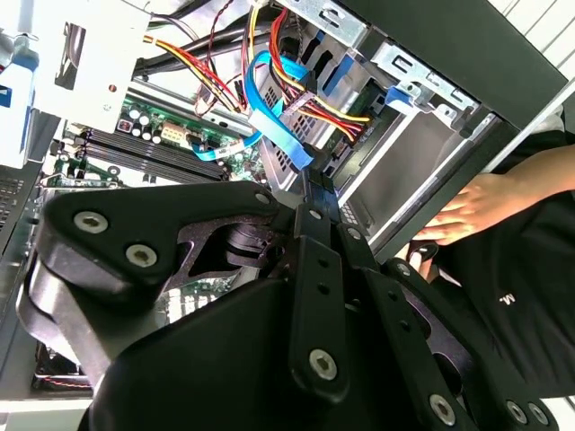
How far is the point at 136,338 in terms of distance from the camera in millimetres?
67

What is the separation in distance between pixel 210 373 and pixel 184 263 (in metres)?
0.039

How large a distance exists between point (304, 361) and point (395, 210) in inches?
8.37

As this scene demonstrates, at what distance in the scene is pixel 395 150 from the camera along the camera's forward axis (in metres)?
0.306

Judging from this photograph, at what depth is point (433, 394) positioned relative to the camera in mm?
69

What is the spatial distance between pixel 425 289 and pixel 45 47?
0.172 metres

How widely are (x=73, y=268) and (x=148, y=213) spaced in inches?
0.82

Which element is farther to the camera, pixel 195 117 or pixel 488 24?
pixel 195 117

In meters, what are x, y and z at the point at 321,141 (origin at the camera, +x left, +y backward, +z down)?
(-0.022, -0.226, -0.046)

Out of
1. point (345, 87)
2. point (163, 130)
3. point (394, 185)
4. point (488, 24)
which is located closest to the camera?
point (488, 24)

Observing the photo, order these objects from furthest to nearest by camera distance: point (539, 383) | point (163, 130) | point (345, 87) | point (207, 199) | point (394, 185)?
point (539, 383)
point (163, 130)
point (394, 185)
point (345, 87)
point (207, 199)

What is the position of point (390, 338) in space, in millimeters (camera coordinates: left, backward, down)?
(-23, -79, 28)

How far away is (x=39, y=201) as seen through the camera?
321mm

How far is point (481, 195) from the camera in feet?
1.584

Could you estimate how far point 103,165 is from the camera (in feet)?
1.122

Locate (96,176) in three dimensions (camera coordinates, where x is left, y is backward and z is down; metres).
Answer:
(0.186, -0.346, -0.037)

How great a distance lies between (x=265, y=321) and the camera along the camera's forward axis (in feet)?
0.254

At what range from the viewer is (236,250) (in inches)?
4.39

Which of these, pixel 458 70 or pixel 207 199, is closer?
pixel 207 199

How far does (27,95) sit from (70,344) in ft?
0.406

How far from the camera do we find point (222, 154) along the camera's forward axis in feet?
1.007

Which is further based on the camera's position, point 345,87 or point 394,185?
point 394,185

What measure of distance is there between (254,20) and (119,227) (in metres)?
0.203
